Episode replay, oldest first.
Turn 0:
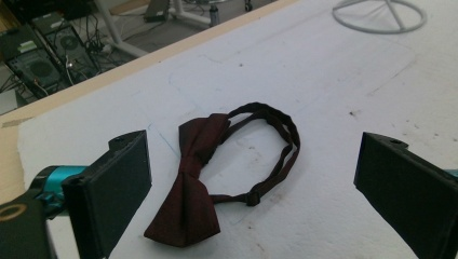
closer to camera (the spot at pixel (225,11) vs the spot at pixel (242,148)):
the spot at pixel (242,148)
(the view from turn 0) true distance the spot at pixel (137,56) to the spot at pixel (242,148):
59 inches
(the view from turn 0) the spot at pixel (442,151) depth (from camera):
8 inches
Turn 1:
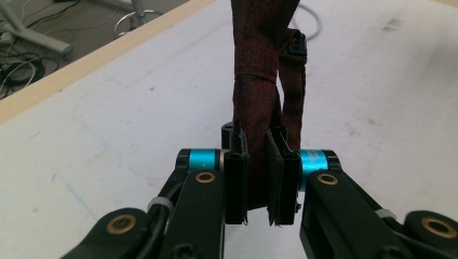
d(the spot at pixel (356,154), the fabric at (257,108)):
9 inches
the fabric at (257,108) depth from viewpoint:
4 inches
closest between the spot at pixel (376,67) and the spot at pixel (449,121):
the spot at pixel (449,121)
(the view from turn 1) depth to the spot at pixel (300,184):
3 inches
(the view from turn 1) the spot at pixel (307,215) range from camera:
3 inches
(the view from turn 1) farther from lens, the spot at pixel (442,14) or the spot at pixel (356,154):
the spot at pixel (442,14)
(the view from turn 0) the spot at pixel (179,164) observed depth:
8 inches
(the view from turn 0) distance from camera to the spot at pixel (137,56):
59 inches
